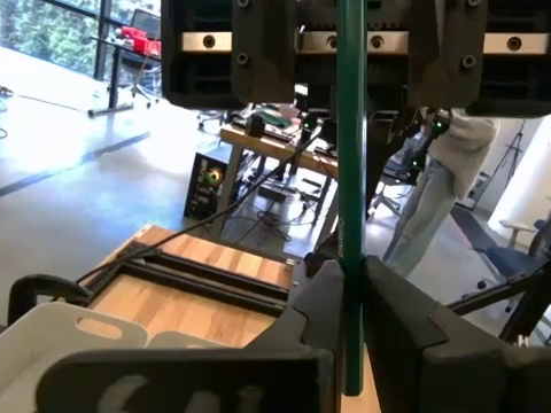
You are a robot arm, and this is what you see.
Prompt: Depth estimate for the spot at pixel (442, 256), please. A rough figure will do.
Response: 11 feet

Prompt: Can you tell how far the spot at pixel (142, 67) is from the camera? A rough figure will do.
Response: 15 feet

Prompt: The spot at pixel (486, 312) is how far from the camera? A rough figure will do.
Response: 8 feet

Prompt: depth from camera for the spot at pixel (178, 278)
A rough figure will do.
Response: 2 feet

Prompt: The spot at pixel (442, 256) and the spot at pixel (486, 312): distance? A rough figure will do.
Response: 3 feet

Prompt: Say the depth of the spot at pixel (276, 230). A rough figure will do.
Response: 9 feet

